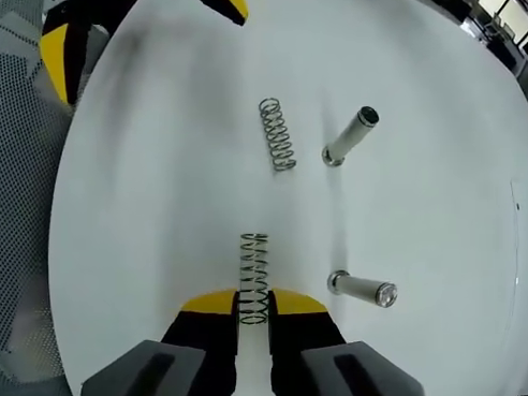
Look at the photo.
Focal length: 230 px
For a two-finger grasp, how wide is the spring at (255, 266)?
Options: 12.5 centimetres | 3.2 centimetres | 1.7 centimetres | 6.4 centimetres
1.7 centimetres
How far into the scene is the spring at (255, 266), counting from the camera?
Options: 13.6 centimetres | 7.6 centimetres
13.6 centimetres
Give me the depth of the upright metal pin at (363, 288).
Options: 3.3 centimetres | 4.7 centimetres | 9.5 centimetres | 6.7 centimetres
9.5 centimetres
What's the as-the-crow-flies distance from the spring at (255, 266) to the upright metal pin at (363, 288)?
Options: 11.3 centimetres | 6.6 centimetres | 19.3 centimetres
6.6 centimetres
